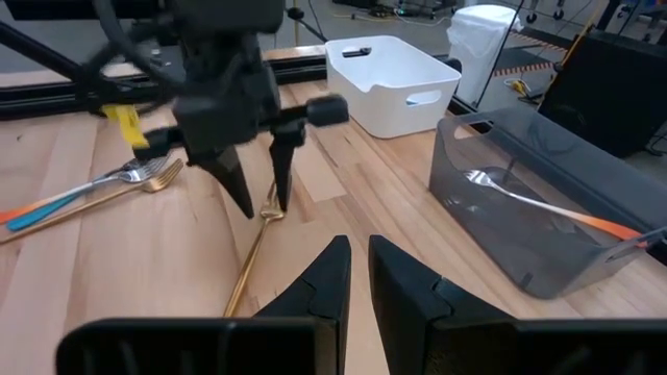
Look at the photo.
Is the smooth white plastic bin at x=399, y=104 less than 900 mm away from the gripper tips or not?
yes
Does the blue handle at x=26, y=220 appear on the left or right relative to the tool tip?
left
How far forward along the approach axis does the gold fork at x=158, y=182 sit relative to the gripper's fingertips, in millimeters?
261 mm
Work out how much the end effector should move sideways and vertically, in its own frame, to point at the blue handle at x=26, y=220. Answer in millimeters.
312 mm to the left; 89 mm down
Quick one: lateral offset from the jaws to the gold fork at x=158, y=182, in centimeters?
20.5 cm to the left
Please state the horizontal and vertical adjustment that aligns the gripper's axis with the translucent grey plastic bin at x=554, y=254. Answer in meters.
0.169 m to the right; 0.088 m down
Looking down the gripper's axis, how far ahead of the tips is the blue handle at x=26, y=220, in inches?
8.0 in
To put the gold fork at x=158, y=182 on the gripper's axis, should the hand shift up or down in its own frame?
down
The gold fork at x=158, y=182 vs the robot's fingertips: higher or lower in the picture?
higher
